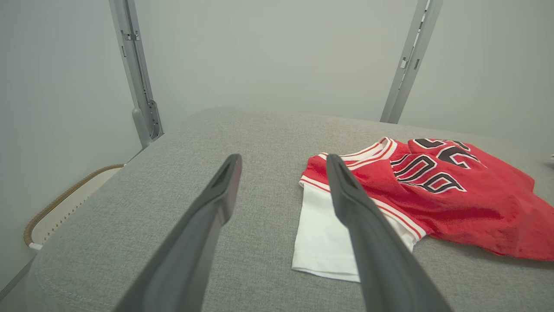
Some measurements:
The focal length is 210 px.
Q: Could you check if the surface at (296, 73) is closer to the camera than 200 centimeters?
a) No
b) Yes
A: b)
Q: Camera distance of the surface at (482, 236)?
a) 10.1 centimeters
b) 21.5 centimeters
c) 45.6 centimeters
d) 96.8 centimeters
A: b)
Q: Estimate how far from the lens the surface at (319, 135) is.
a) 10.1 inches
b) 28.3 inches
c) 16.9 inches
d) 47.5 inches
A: c)
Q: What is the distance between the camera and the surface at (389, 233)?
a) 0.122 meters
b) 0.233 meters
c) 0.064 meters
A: c)
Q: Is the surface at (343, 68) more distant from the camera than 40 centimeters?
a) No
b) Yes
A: b)
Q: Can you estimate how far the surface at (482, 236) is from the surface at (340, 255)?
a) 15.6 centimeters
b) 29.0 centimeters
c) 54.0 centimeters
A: a)
